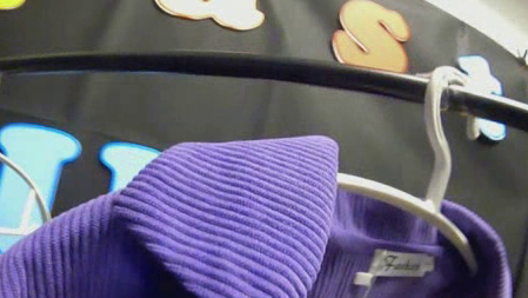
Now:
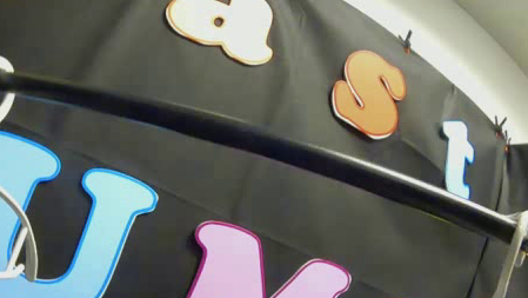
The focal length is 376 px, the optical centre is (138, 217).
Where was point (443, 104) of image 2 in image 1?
[455, 41]
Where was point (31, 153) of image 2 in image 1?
[53, 139]
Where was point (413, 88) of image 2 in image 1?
[417, 28]
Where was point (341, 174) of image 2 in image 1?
[218, 67]
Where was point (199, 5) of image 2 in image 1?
out of view
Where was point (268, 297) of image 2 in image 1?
hidden
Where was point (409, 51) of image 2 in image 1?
out of view
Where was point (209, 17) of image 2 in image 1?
out of view
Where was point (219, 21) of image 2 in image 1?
out of view
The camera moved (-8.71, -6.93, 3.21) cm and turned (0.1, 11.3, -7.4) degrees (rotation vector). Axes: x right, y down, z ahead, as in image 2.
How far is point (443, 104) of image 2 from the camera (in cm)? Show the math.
In image 1: (455, 41)
Lens distortion: too large to triangulate
Estimated depth ≈ 75.6 cm
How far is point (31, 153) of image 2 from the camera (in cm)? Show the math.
In image 1: (53, 139)
Lens distortion: too large to triangulate
Estimated depth ≈ 59.2 cm
